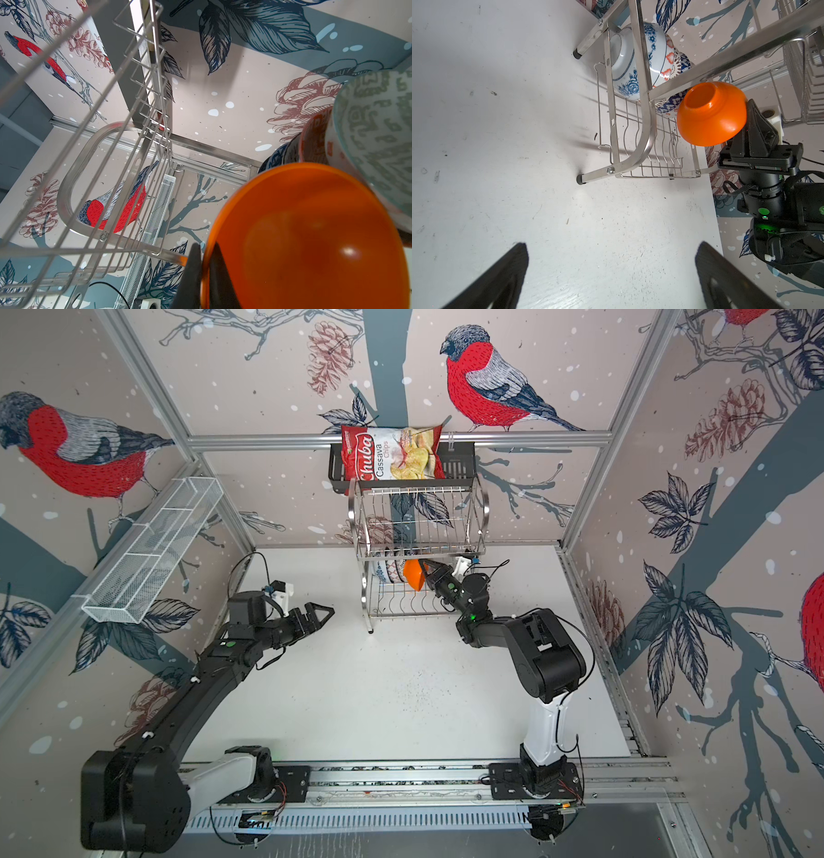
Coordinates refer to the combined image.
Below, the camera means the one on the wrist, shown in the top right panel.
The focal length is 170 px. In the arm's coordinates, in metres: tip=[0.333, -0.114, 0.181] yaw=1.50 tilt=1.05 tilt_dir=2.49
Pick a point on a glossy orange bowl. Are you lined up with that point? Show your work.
Glossy orange bowl: at (712, 115)
Going straight down, the gripper lands at: (511, 233)
Offset right in the image ≈ 0.194 m
Offset up in the image ≈ 0.149 m
Image right, in the arm's axes = (cos(yaw), sin(yaw)) = (cos(1.50), sin(1.50)) = (0.071, 0.997)
Image up, in the arm's axes = (-sin(yaw), cos(yaw)) = (-0.997, 0.071)
Move = offset right * image right + offset up * image up = 0.194 * (0.071, 0.997) + 0.149 * (-0.997, 0.071) = (-0.135, 0.204) m
New position = tip + move = (0.333, -0.114) + (-0.135, 0.204) = (0.198, 0.090) m
Length of the move = sqrt((-0.135)^2 + 0.204^2) = 0.245 m
Lined up (within 0.02 m)? 0.245 >= 0.02, so no
